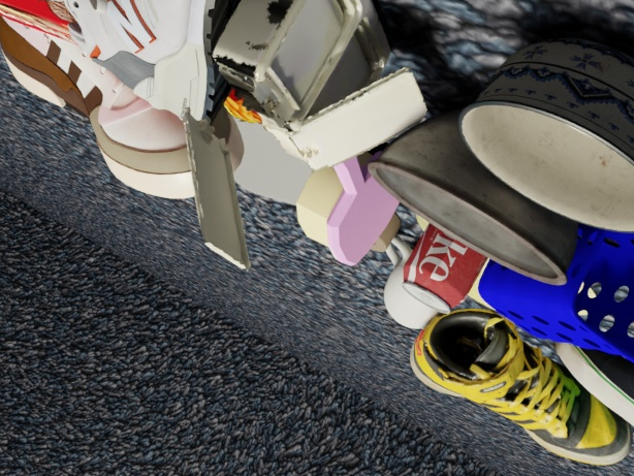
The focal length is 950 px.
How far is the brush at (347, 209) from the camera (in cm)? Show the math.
Edges: (325, 167), (379, 251)
Actual size parallel to the image plane ≈ 8.0 cm
Size in pixels = √((379 − 325)² + (251 − 167)²) = 100 px
Distance from the camera = focal length × actual size ÷ size in pixels = 950 × 8.0 ÷ 100 = 76.0 cm
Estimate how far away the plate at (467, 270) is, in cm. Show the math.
Edges: (419, 222), (567, 283)
Actual size parallel to the image plane ≈ 14.7 cm
Size in pixels = √((567 − 419)² + (283 − 222)²) = 160 px
Distance from the camera = focal length × actual size ÷ size in pixels = 950 × 14.7 ÷ 160 = 87.3 cm
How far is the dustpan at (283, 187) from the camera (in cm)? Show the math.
Edges: (236, 121), (328, 248)
Actual size parallel to the image plane ≈ 14.8 cm
Size in pixels = √((328 − 236)² + (248 − 121)²) = 157 px
Distance from the camera = focal length × actual size ÷ size in pixels = 950 × 14.8 ÷ 157 = 89.6 cm
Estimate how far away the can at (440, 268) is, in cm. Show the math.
Edges: (458, 241), (422, 302)
Actual size parallel to the image plane ≈ 5.6 cm
Size in pixels = √((458 − 422)² + (302 − 241)²) = 71 px
Distance from the camera = focal length × actual size ÷ size in pixels = 950 × 5.6 ÷ 71 = 74.9 cm
